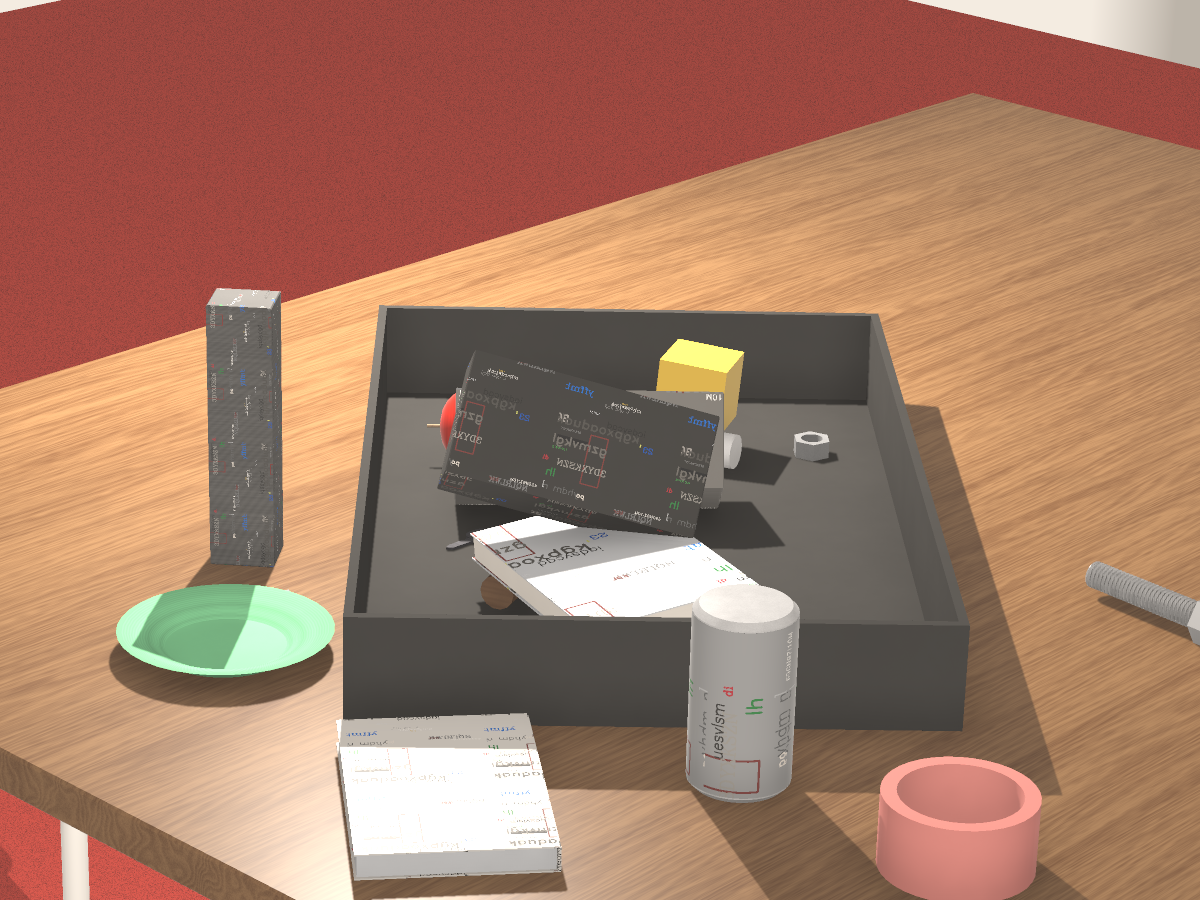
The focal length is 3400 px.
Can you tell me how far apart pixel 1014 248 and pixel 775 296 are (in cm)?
27.4

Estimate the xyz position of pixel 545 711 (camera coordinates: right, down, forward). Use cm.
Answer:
(-3.5, 16.8, 218.5)

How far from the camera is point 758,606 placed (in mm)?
2074

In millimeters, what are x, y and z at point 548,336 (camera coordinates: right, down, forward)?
(-41, -91, 2721)

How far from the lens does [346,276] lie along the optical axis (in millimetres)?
5833

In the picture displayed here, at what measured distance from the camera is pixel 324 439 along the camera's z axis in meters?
2.645

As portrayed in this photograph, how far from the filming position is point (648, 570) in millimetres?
2284

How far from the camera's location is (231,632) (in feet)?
7.546

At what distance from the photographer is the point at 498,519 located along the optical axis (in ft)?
8.193

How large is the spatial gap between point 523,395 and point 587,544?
112 millimetres

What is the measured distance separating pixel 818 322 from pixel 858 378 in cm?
5.9

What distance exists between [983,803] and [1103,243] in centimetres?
119.7

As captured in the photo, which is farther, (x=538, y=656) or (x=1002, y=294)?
(x=1002, y=294)

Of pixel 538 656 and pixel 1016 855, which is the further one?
pixel 538 656

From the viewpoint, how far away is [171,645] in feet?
7.475

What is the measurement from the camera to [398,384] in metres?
2.733

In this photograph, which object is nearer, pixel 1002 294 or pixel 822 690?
pixel 822 690

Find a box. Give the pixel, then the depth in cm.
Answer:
(577, 450), 233.2 cm
